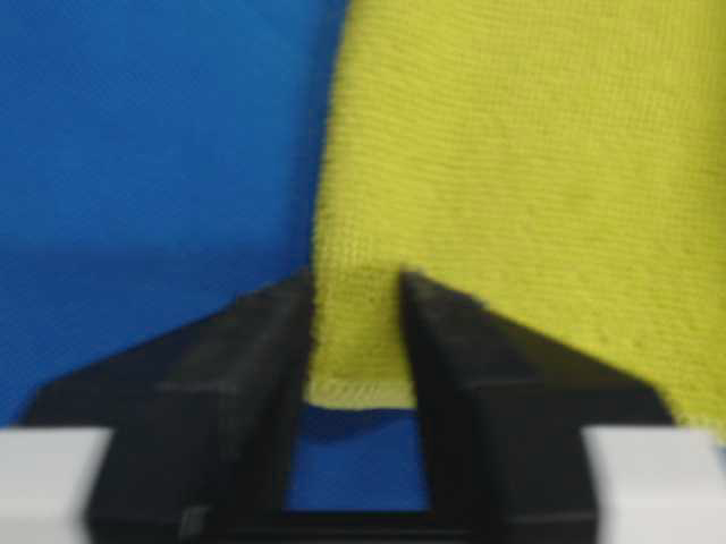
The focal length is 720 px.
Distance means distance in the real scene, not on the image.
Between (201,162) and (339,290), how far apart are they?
4.7 cm

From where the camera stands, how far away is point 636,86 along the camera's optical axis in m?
0.168

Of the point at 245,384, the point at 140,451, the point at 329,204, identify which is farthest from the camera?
the point at 329,204

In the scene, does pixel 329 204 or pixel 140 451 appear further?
pixel 329 204

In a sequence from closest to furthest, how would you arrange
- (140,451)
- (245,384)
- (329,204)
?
(140,451), (245,384), (329,204)

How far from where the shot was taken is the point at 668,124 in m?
0.168

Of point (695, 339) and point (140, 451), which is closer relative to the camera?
point (140, 451)

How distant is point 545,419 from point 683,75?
0.124m

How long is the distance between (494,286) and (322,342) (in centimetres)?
4.1

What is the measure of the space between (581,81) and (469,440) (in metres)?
0.108

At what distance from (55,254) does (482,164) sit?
9.9 centimetres

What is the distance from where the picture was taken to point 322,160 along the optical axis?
0.166 m

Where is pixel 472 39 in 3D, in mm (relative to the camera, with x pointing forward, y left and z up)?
(165, -28, 52)

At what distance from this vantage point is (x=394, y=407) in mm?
153

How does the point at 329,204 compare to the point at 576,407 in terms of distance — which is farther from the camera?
the point at 329,204

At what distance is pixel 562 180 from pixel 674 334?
0.044 m

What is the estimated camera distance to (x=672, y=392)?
0.533 feet

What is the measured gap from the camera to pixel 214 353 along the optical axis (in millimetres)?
98

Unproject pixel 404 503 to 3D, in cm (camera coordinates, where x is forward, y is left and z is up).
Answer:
(16.8, -1.3, -5.5)

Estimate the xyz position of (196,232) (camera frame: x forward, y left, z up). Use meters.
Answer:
(0.165, 0.035, 0.008)

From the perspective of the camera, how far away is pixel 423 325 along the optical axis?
120 mm

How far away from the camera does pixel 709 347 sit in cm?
16.5

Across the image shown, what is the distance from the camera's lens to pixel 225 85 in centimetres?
16.6
